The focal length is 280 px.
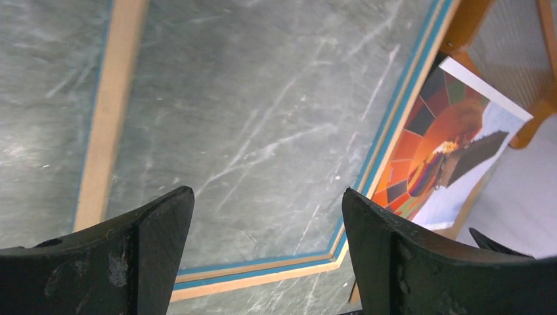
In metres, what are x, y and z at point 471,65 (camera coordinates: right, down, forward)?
(0.276, -0.133, 0.399)

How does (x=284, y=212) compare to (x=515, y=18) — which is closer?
(x=284, y=212)

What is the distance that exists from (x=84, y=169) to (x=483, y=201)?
0.918 metres

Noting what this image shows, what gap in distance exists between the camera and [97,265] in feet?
0.233

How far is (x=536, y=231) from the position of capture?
2.245 feet

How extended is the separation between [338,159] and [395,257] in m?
0.276

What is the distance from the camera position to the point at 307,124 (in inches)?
11.89

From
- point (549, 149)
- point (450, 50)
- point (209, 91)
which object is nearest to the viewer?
point (209, 91)

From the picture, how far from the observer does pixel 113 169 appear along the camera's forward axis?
8.36 inches

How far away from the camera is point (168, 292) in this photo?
0.117 meters

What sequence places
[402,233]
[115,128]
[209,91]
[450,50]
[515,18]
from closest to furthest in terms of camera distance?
[402,233]
[115,128]
[209,91]
[450,50]
[515,18]

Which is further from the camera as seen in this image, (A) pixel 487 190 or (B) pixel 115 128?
(A) pixel 487 190

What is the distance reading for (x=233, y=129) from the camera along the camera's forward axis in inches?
10.06

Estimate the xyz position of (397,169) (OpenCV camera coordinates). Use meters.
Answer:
(0.183, 0.016, 0.435)

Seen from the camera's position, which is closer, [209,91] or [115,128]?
[115,128]

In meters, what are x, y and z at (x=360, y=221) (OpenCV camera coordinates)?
(0.034, 0.025, 0.115)

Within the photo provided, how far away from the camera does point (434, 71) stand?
0.368 meters

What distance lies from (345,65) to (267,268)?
255 mm

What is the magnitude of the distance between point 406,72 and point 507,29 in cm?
24.7

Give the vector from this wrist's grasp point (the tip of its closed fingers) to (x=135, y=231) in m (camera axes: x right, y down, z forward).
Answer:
(-0.039, 0.006, -0.059)

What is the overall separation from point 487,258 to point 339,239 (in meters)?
0.368

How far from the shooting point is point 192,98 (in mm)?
224

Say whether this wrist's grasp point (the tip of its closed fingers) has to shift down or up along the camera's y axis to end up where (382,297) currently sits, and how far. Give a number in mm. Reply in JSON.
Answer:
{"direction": "down", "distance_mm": 28}

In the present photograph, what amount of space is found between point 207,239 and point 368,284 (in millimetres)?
215

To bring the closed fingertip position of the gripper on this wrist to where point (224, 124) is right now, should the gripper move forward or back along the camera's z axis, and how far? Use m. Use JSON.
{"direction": "forward", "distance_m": 0.099}

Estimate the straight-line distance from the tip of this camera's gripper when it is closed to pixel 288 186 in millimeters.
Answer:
175

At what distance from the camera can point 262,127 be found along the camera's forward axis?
272mm
